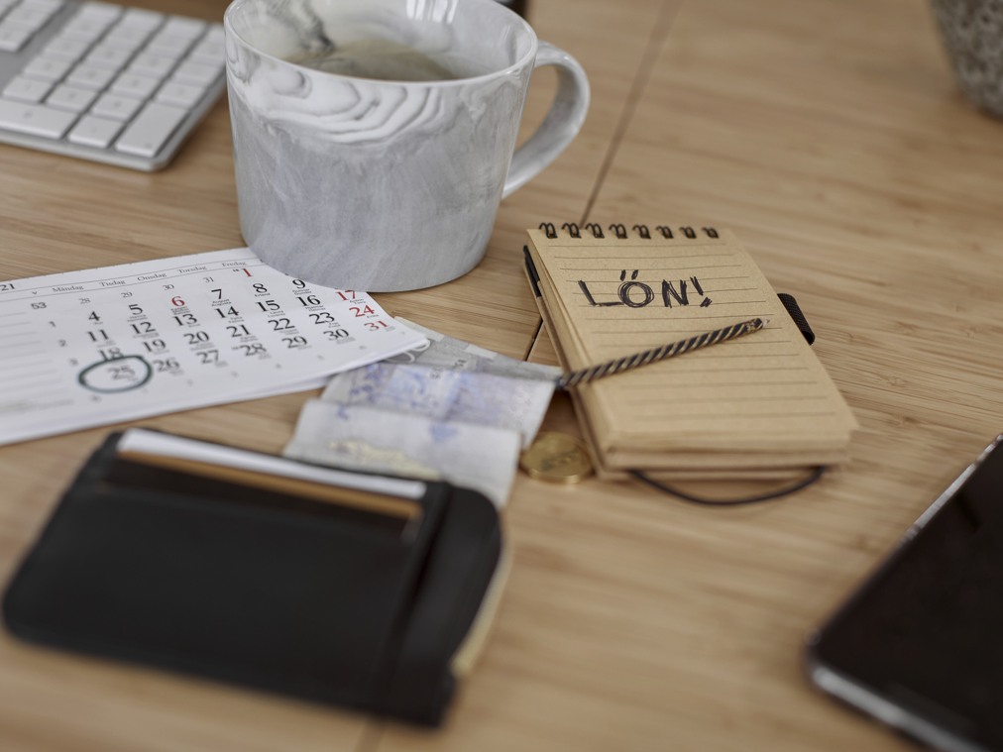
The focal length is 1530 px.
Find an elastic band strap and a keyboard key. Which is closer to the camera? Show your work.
Elastic band strap: pixel (730, 500), depth ≈ 44.9 cm
Keyboard key: pixel (151, 130), depth ≈ 57.4 cm
Comparison: 44.9 < 57.4
Answer: elastic band strap
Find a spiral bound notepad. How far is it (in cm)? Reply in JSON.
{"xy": [694, 388], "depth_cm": 46.1}
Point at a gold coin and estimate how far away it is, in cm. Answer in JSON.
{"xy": [557, 458], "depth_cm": 45.4}
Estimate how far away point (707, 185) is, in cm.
61.7
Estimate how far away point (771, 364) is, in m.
0.48
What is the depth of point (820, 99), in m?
0.71
